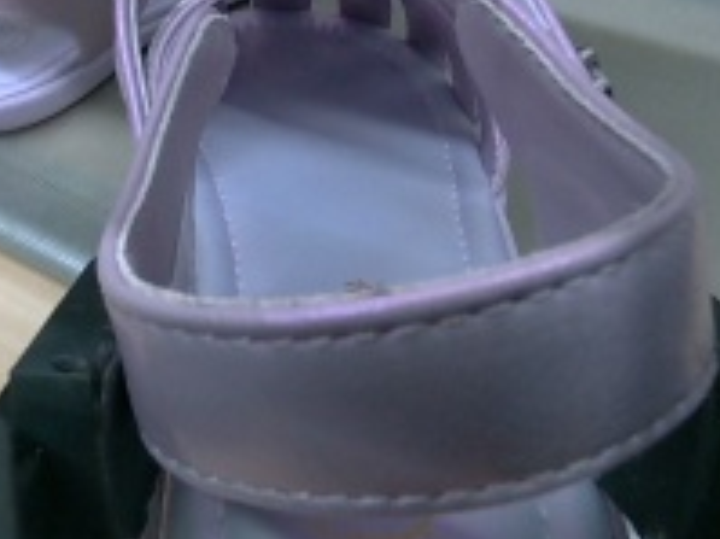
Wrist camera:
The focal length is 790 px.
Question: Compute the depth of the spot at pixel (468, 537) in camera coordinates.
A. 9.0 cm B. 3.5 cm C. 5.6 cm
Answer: A. 9.0 cm

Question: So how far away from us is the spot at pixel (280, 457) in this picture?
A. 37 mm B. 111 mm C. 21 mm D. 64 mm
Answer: D. 64 mm

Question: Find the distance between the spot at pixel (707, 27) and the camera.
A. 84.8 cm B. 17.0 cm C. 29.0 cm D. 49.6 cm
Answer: C. 29.0 cm

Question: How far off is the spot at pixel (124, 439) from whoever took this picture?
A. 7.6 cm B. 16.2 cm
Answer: A. 7.6 cm

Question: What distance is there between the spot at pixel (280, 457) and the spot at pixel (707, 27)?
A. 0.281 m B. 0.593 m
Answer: A. 0.281 m

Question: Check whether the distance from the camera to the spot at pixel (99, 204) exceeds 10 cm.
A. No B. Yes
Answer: B. Yes

